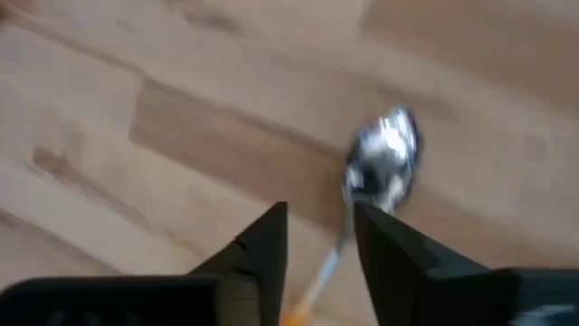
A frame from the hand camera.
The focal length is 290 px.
The silver bowl at column 384, row 161: how far in front of the fingers, along the direction the hand points?
1) 0.045 metres 2) 0.024 metres
Answer: 1
how far should the hand go to the side and up or down to be in front of the silver bowl at column 384, row 161
1) right: 0.035 metres / up: 0.004 metres 2) left: 0.035 metres / up: 0.004 metres
Answer: 1
